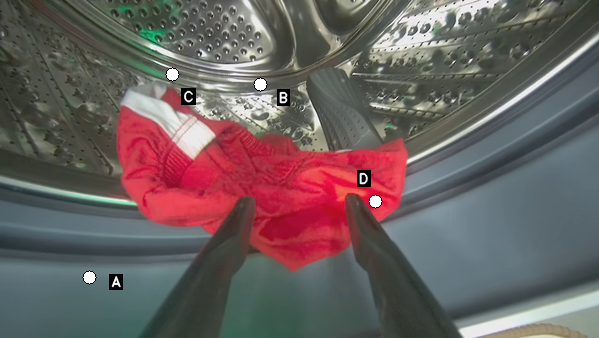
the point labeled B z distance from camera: 14.1 inches
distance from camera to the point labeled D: 5.0 inches
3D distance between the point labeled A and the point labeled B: 12.1 inches
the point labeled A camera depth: 4.5 inches
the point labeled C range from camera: 12.3 inches
